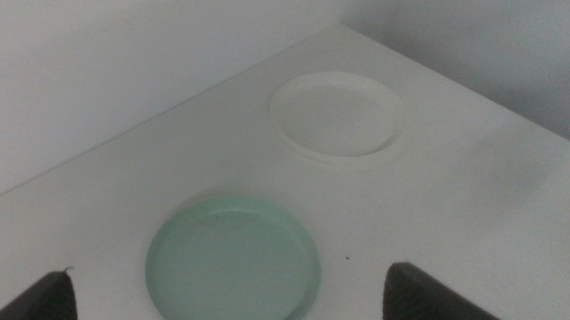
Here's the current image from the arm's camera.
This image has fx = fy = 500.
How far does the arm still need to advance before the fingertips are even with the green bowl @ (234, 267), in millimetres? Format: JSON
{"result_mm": 377}
